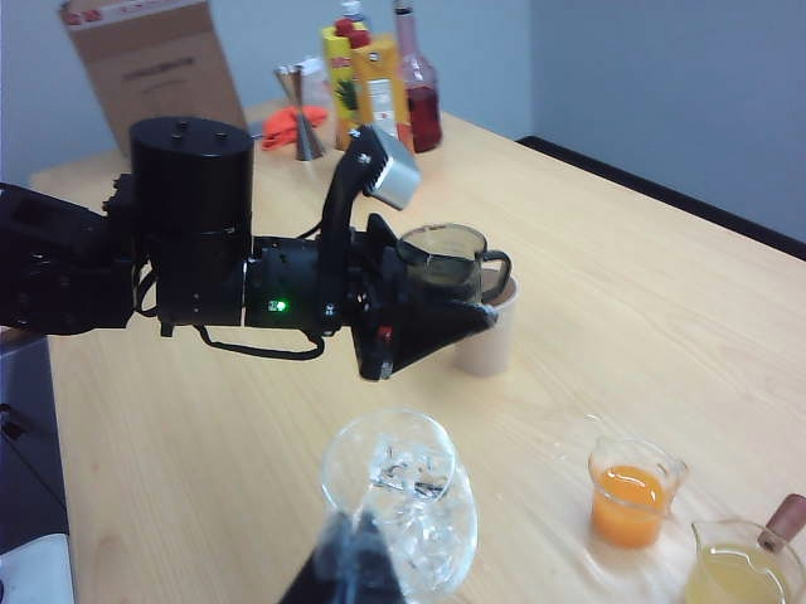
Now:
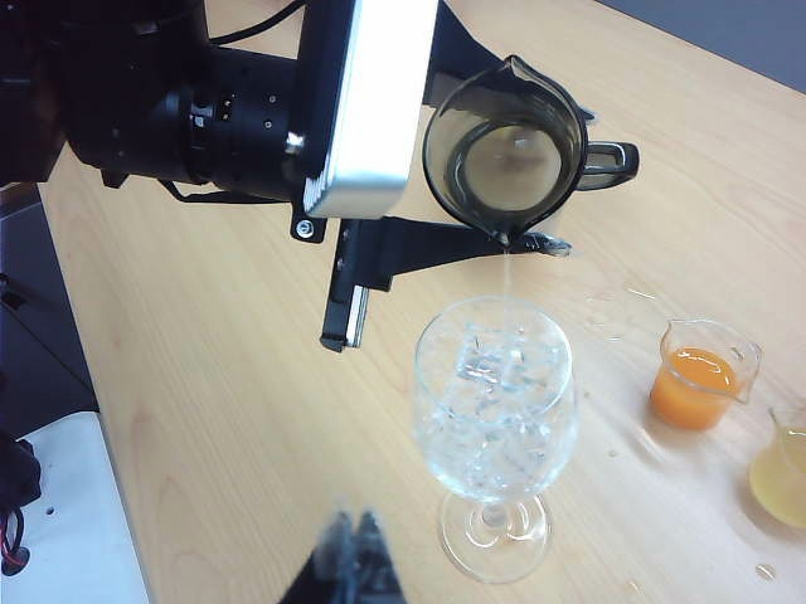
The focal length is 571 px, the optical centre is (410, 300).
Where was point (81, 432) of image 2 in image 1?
[48, 553]
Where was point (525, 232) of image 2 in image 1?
moved
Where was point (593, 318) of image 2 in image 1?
[541, 439]
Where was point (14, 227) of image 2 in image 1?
[21, 360]
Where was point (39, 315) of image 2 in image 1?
[30, 441]
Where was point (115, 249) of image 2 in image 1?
[106, 378]
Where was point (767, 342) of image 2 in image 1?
[704, 462]
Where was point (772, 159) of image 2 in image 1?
[708, 290]
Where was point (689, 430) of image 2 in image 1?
[627, 549]
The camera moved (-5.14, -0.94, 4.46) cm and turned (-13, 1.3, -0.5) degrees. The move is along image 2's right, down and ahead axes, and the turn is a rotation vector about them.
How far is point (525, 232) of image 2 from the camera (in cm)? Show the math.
In image 1: it moved, so can't triangulate
Depth by eye ≈ 23.1 cm
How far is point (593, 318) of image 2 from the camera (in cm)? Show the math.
In image 1: (541, 439)
Lens distortion: small
With the camera's turn undone = (541, 439) rotated by (13, -1.3, 0.5) degrees = (523, 307)
Parallax in x = 523 - 593 = -70 px
Pixels from centre = 523 - 410 = 113 px
Depth = (focal length * move right - pixels from centre * move ahead) / parallax = (571 * (-5.14) - 113 * 4.46) / (-70) = (-2934.94 - 503.98) / (-70) = -3438.92 / (-70) = 49.1 cm
